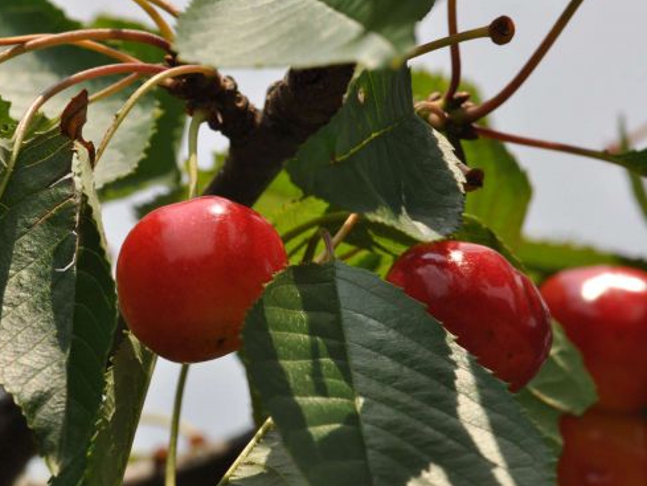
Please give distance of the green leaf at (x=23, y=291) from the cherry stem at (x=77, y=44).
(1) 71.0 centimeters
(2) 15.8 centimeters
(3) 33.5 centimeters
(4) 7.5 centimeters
(4) 7.5 centimeters
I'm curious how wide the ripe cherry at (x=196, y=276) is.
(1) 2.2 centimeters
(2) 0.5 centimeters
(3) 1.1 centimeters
(1) 2.2 centimeters
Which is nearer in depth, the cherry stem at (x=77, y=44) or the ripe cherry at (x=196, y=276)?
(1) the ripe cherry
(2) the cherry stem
(1) the ripe cherry
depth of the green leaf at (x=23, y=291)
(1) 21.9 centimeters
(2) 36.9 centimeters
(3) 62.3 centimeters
(1) 21.9 centimeters
